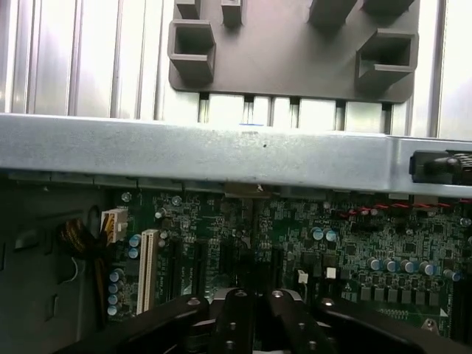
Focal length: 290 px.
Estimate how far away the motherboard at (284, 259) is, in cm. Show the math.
Real size ≈ 28.1 cm
Endpoints: (113, 252), (463, 267)
Size in pixels = sqrt((463 - 113)^2 + (267 - 252)^2) = 350 px
Distance = focal length * real size / size in pixels = 290 * 28.1 / 350 = 23.3 cm
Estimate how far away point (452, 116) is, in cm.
24.6
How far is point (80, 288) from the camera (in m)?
0.211
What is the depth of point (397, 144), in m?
0.083
